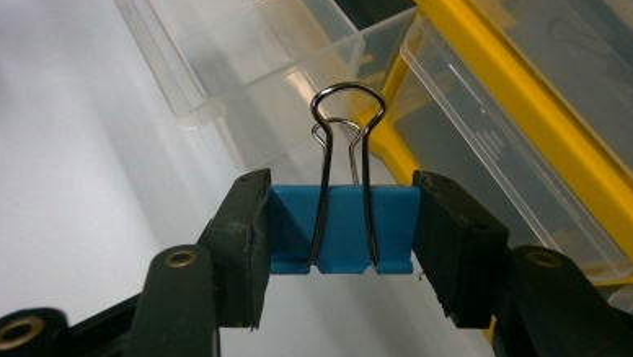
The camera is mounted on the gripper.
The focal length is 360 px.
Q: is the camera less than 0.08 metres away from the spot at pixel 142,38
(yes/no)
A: No.
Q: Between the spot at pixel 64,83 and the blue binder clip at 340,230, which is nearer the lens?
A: The blue binder clip at 340,230 is nearer the lens.
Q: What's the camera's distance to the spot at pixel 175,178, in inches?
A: It's roughly 8.7 inches from the lens.
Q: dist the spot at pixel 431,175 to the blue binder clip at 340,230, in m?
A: They're about 0.026 metres apart.
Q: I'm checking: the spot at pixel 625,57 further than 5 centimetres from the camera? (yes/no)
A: Yes.
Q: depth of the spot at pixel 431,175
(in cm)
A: Estimated at 8.7 centimetres.
